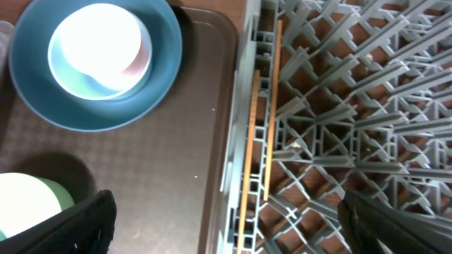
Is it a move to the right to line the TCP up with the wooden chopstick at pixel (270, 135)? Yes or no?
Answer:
yes
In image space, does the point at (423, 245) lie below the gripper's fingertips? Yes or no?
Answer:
yes
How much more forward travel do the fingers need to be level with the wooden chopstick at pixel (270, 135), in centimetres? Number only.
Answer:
18.5
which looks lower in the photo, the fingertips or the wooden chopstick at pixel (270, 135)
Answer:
the fingertips
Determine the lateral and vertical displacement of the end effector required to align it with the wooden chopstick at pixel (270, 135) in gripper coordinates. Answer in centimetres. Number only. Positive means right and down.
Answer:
5.8, 5.9
